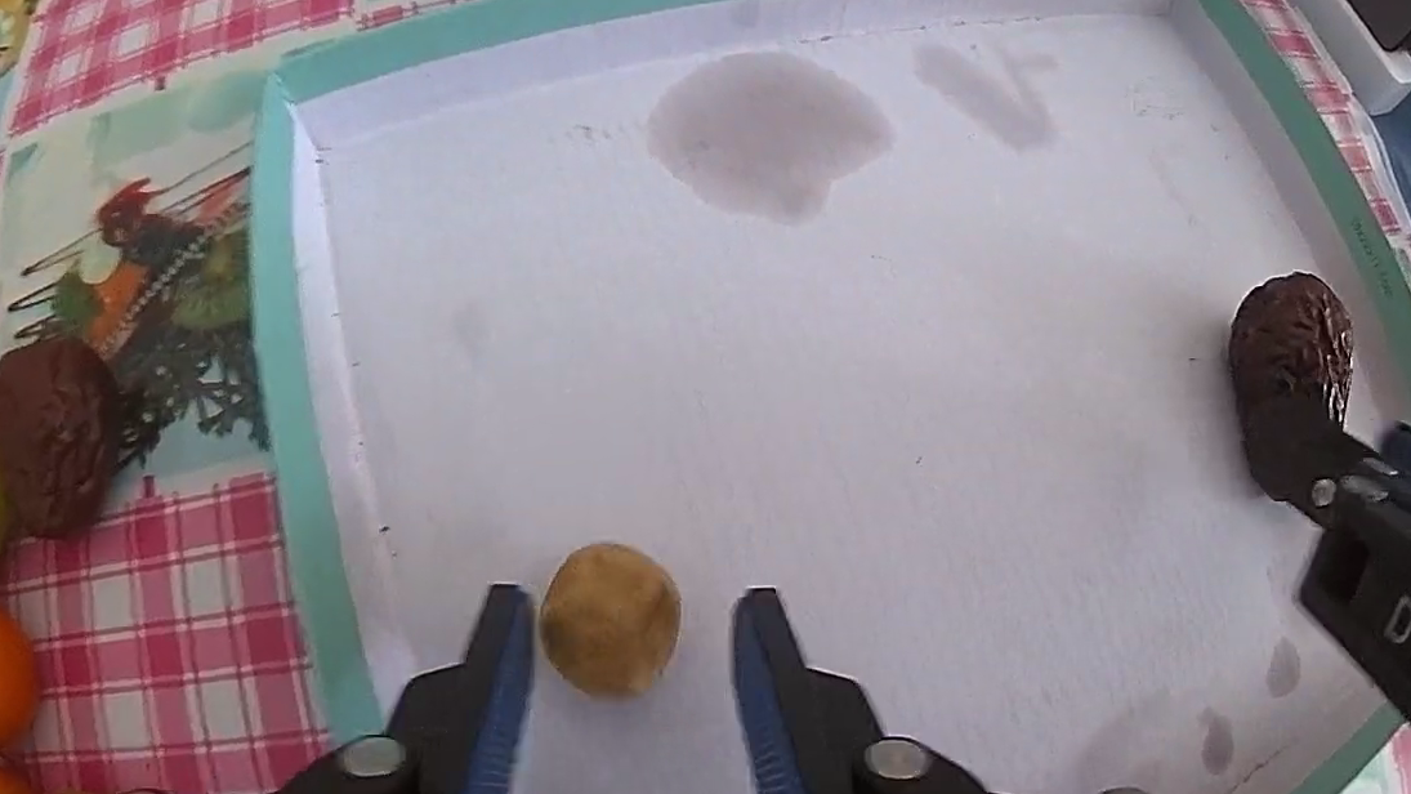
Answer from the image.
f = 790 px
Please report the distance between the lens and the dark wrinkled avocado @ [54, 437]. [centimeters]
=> 13.4 centimeters
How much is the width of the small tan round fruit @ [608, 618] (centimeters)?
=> 2.5 centimeters
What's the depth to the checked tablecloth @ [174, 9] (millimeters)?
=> 199 millimeters
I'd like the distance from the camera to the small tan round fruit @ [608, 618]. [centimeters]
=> 12.6 centimeters
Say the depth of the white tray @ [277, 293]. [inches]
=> 5.5 inches
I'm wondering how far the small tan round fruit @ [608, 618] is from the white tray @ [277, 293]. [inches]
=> 3.4 inches
